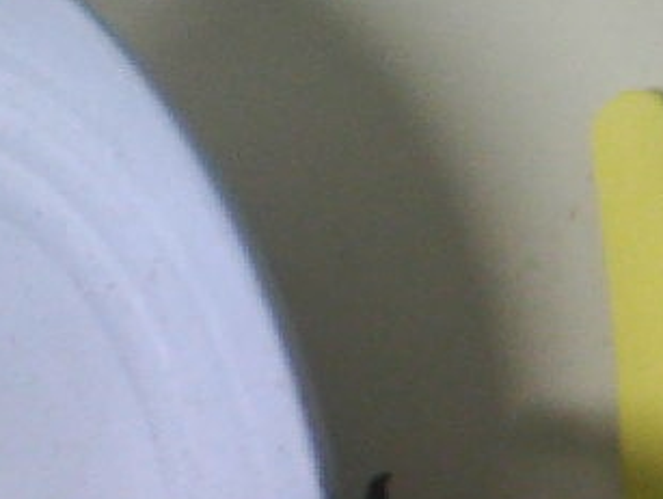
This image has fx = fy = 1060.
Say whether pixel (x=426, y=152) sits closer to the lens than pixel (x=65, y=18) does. no
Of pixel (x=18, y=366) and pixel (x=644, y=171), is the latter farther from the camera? no
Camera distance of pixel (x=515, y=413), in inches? 5.7 inches
